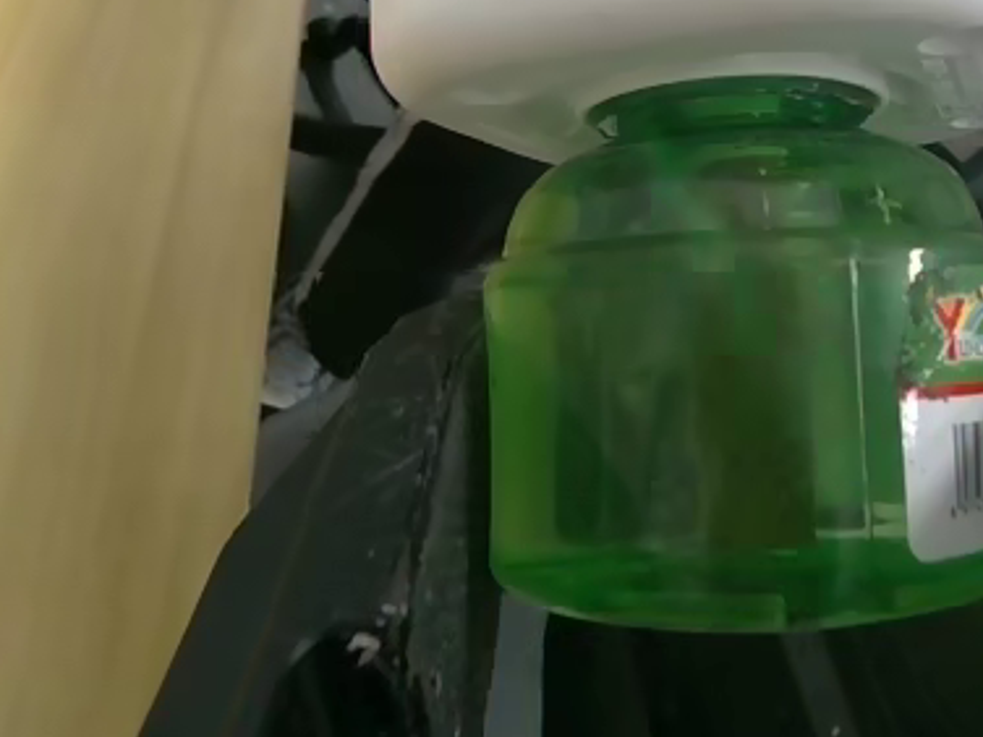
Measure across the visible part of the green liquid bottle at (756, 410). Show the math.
Real size ≈ 3.7 cm
Edge pixels: (746, 78), (764, 634)
Size in the image = √((764 − 746)² + (634 − 78)²) = 556 px
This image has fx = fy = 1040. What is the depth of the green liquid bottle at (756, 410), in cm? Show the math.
Distance from the camera = focal length × real size ÷ size in the image = 1040 × 3.7 ÷ 556 = 6.9 cm
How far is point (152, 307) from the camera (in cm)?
26.9
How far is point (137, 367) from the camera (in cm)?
25.4
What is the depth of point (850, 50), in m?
0.072
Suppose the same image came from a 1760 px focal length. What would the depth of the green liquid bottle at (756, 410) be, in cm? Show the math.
Distance from the camera = focal length × real size ÷ size in the image = 1760 × 3.7 ÷ 556 = 11.7 cm
